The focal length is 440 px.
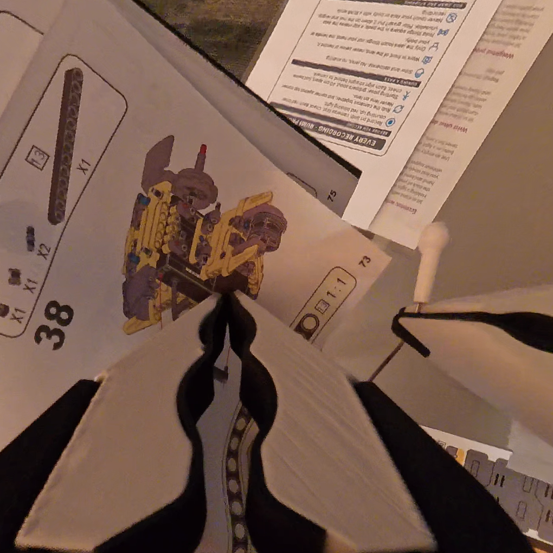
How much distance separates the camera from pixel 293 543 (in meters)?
0.07

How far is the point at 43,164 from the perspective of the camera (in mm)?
108

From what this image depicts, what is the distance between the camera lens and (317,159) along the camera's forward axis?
0.16 metres

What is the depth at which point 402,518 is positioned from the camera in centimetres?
6.5

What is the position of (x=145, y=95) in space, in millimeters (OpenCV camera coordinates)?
(-37, -47, 124)

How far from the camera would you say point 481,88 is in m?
0.33

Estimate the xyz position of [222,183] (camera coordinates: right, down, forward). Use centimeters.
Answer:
(-1.8, -2.7, 14.0)

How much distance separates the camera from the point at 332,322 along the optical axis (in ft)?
0.53

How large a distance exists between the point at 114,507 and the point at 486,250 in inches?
11.03

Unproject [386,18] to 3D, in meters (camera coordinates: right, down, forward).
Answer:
(0.078, -0.188, 0.378)

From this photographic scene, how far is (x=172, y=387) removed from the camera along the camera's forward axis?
3.51 inches

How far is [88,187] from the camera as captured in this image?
4.54 inches

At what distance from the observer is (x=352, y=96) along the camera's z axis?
0.37 meters
